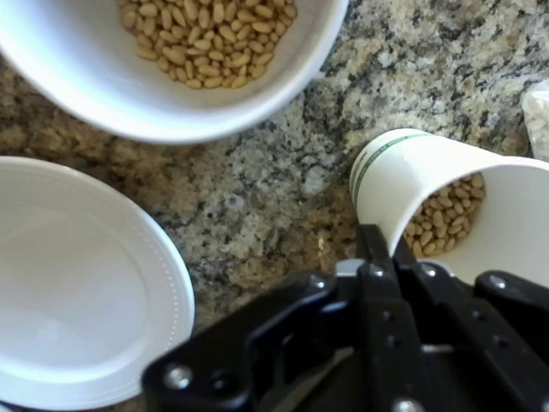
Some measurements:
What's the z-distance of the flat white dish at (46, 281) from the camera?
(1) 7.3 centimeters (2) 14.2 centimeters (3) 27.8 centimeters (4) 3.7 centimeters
(3) 27.8 centimeters

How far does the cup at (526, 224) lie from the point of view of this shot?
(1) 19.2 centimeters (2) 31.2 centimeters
(1) 19.2 centimeters

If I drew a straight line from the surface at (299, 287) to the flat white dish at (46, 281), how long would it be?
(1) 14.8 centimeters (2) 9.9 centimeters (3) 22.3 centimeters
(3) 22.3 centimeters

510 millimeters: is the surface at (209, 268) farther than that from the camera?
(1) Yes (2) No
(2) No

